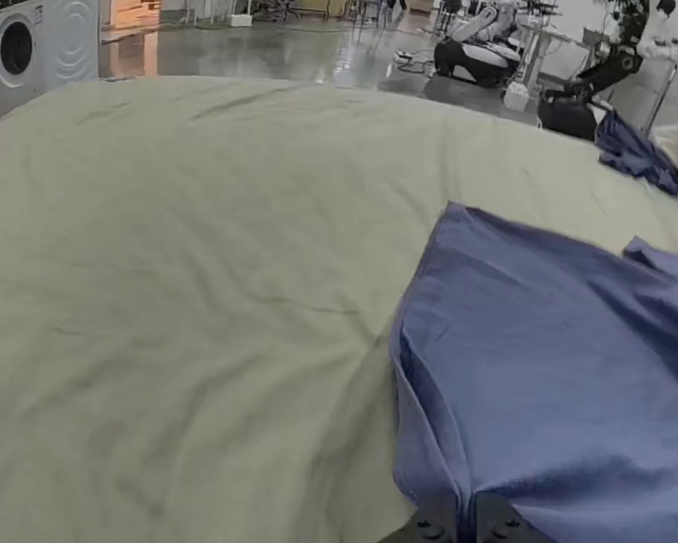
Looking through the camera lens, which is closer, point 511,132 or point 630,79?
point 511,132

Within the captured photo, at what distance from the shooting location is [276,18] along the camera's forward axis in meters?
6.149

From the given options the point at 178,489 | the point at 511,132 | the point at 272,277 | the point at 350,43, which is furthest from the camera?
the point at 350,43

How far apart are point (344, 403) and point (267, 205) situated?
10.94 inches

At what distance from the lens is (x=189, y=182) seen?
0.522m

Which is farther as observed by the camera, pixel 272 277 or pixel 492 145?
pixel 492 145

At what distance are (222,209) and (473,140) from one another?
51.3 cm

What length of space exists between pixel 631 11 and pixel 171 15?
259.63 inches

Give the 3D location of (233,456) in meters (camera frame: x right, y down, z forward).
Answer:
(-0.071, 0.110, 0.242)

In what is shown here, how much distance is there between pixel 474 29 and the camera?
139.74 inches

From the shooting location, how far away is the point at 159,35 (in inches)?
201.49

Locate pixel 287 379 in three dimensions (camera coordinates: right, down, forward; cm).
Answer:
(-3.8, 7.5, 29.2)

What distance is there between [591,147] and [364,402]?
0.975m

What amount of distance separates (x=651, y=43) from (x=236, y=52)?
151.18 inches

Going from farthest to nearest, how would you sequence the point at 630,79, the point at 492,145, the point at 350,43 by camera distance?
the point at 350,43 → the point at 630,79 → the point at 492,145

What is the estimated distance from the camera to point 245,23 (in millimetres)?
5491

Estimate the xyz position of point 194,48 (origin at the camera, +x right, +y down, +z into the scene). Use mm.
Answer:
(-1786, -2516, 4351)

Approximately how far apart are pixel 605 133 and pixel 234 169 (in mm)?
902

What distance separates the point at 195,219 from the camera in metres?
0.454

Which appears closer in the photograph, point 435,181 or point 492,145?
point 435,181

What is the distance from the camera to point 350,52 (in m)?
4.470

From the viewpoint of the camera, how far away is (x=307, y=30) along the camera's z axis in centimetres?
553.0

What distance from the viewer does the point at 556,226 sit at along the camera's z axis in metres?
0.512
